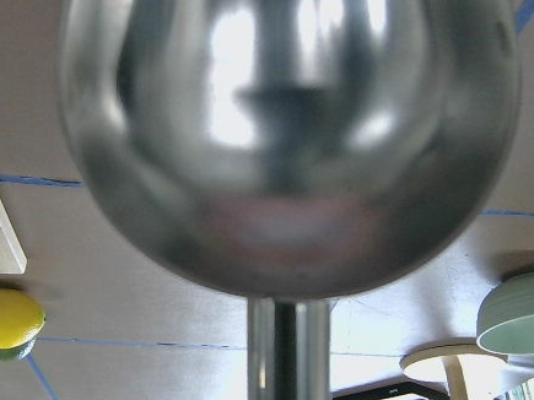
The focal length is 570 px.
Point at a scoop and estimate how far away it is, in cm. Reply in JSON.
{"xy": [290, 65], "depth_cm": 8.2}
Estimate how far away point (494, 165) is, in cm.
10.0
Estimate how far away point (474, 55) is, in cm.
9.3
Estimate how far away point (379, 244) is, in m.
0.094
